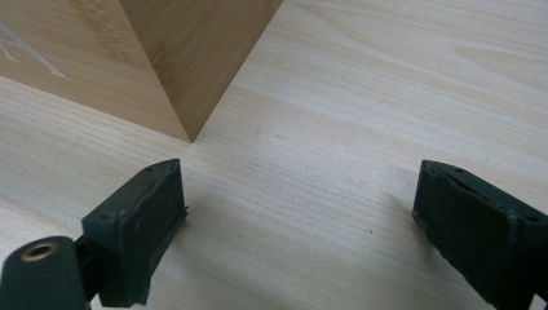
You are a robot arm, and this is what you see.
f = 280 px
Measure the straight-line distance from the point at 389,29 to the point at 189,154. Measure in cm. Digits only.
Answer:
12.4
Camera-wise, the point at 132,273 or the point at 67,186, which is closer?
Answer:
point at 132,273
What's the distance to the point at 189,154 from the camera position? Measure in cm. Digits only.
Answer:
11.6
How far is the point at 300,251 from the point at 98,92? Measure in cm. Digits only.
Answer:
9.8
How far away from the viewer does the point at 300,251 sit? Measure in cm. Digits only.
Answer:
9.8
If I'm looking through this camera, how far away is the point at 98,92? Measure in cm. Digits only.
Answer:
11.0
